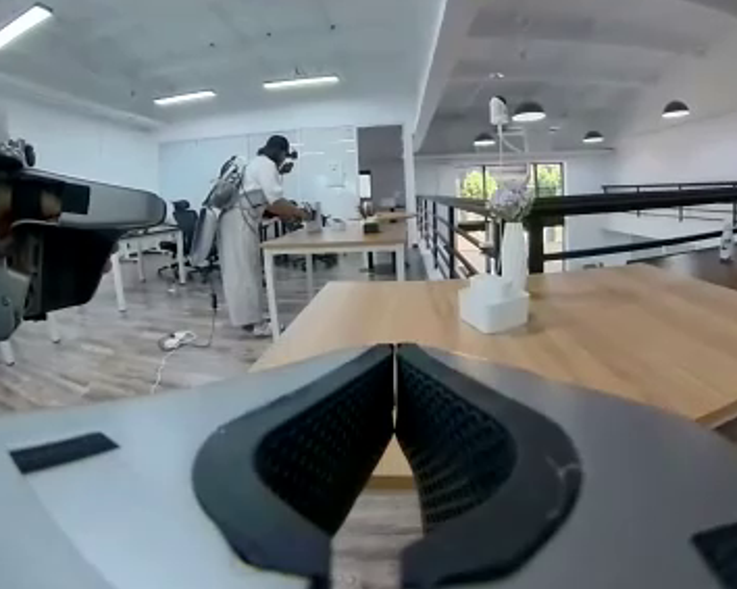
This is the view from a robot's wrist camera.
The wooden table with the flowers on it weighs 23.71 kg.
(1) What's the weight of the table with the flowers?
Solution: 23.71 kg
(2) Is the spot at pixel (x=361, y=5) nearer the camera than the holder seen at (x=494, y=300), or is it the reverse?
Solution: the holder seen at (x=494, y=300)
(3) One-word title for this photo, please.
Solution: Workspace
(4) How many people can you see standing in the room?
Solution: Just one
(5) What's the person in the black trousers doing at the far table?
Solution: The trousers are white, not black; they're leaning over it.
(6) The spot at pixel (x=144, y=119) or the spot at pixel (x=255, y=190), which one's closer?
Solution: The spot at pixel (x=255, y=190) is closest.
